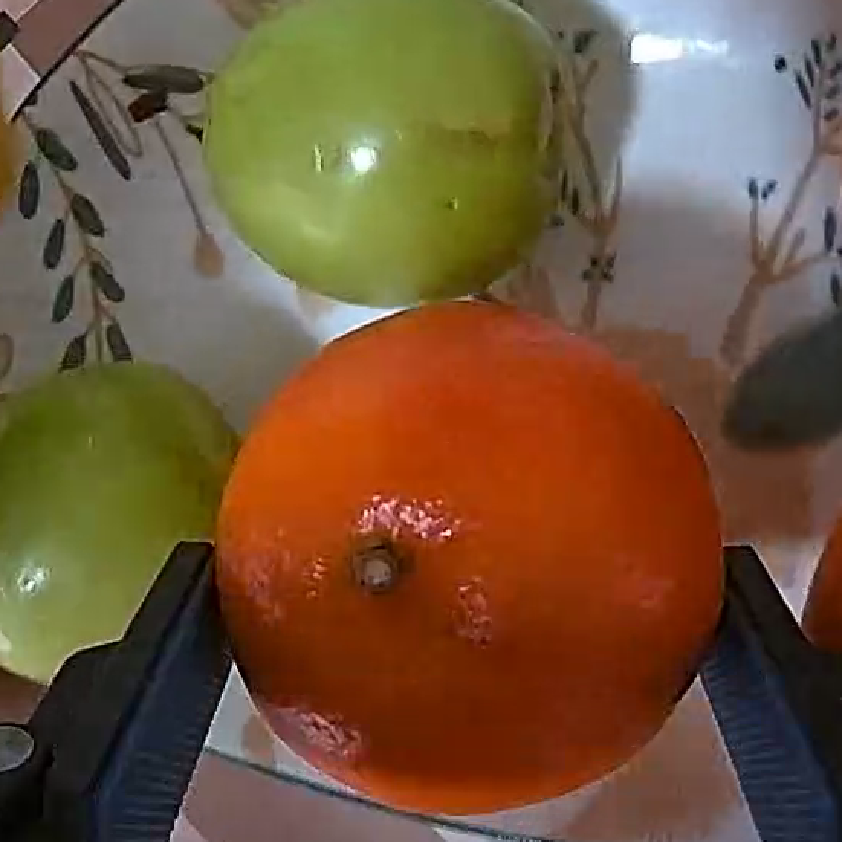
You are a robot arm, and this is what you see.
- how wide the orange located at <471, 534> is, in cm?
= 5.6
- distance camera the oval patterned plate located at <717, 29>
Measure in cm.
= 15.8
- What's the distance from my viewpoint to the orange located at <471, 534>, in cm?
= 9.0
